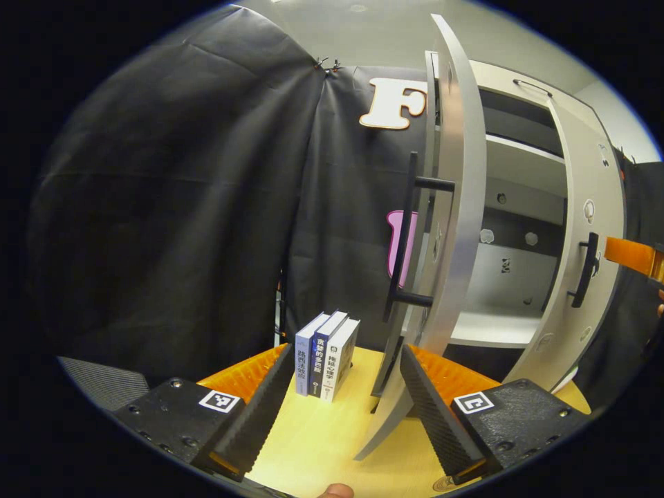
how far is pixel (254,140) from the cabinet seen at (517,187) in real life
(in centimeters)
75.0
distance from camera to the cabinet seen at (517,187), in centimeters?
46.3
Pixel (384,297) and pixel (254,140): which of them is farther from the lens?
pixel (384,297)
